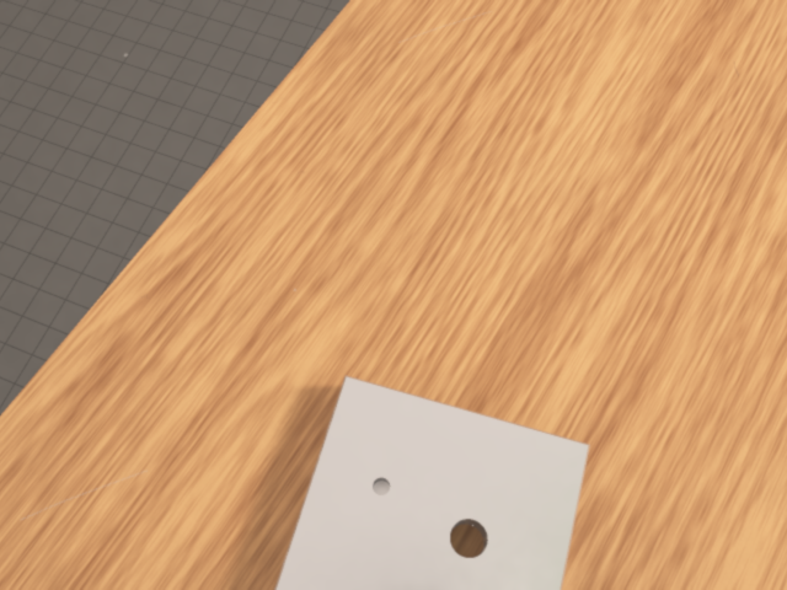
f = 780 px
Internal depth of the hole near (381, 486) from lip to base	4 millimeters
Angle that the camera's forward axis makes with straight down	23°
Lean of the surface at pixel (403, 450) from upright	90°
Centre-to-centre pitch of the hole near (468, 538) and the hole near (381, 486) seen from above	24 millimeters
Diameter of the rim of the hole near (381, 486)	4 millimeters
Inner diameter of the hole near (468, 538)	9 millimeters
